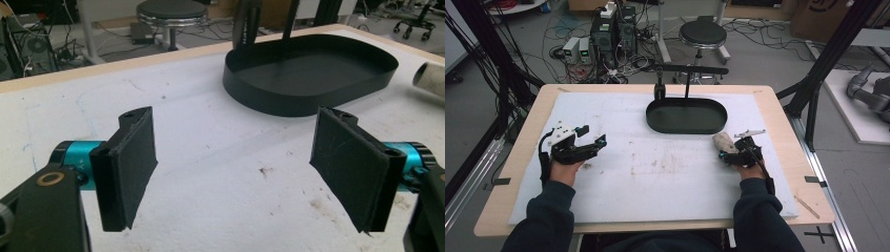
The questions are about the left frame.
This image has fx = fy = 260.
Is the surface at [125, 179] farther from the camera than the pouch seen at [440, 80], or is it the other way around?
a. the surface at [125, 179]
b. the pouch seen at [440, 80]
Answer:
b. the pouch seen at [440, 80]
Which lies at the greater depth: the surface at [430, 164] or the surface at [270, 155]?
a. the surface at [430, 164]
b. the surface at [270, 155]
Answer:
b. the surface at [270, 155]
Who is nearer to the camera, the surface at [399, 199] or the surface at [120, 13]?
a. the surface at [399, 199]
b. the surface at [120, 13]
Answer:
a. the surface at [399, 199]
Give the range difference of the surface at [84, 46] relative to the surface at [19, 20].
a. 470 millimetres
b. 676 millimetres
Answer:
a. 470 millimetres
Could you work out the distance between the surface at [125, 179] and the surface at [84, 46]?
a. 2020 millimetres
b. 1167 millimetres
Answer:
a. 2020 millimetres
